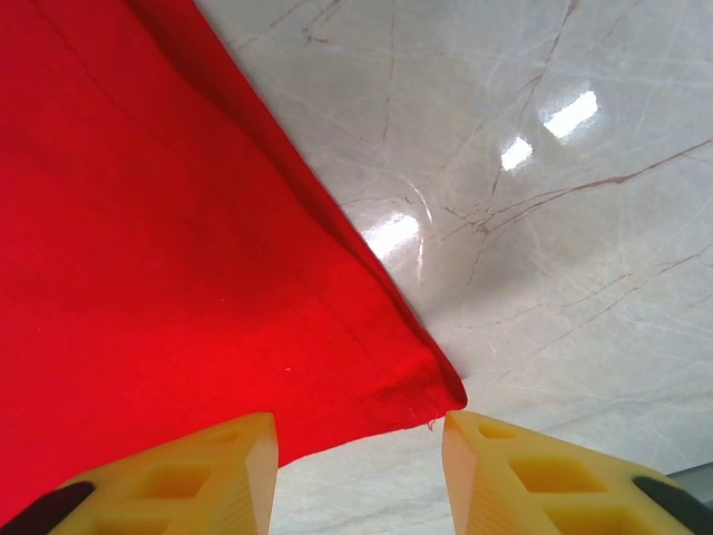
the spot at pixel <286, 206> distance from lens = 3.6 in
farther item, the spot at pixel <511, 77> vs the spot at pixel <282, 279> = The spot at pixel <282, 279>
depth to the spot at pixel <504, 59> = 3.0 in
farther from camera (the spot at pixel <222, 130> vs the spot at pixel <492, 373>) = The spot at pixel <492, 373>
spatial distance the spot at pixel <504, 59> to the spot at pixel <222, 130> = 2.1 in
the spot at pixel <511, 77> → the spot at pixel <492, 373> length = 3.0 in
